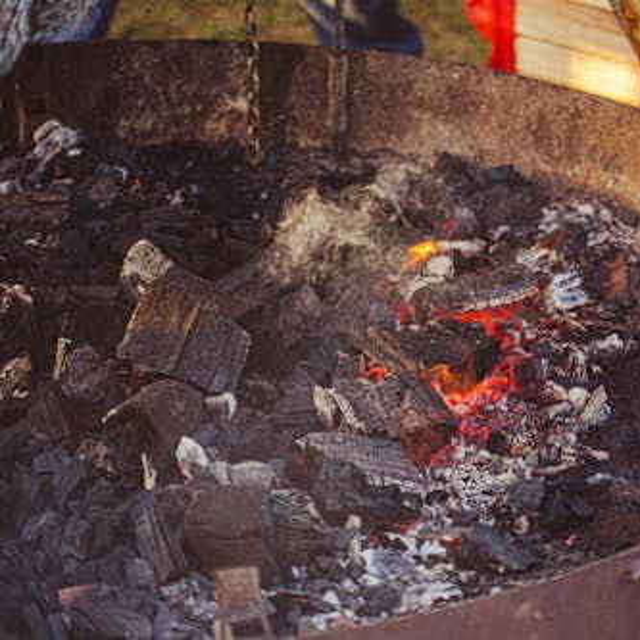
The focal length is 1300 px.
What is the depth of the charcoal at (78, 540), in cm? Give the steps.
Endpoints: (81, 518), (71, 557)
Physical span ≈ 9.2 cm
Span in the image = √((81 - 71)² + (557 - 518)²) = 40 px
Distance from the camera = focal length · physical span / span in the image = 1300 · 9.2 / 40 = 299.0 cm
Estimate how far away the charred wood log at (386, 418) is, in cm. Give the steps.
Endpoints: (316, 386), (448, 444)
Physical span ≈ 38.6 cm
Span in the image = √((448 - 316)² + (444 - 386)²) = 144 px
Distance from the camera = focal length · physical span / span in the image = 1300 · 38.6 / 144 = 348.5 cm
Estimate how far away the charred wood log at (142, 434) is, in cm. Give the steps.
Endpoints: (172, 378), (130, 475)
Physical span ≈ 27.1 cm
Span in the image = √((172 - 130)² + (475 - 378)²) = 106 px
Distance from the camera = focal length · physical span / span in the image = 1300 · 27.1 / 106 = 332.4 cm
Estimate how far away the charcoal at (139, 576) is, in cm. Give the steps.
Endpoints: (139, 557), (139, 589)
Physical span ≈ 7.1 cm
Span in the image = 589 - 557 = 32 px
Distance from the camera = focal length · physical span / span in the image = 1300 · 7.1 / 32 = 288.4 cm
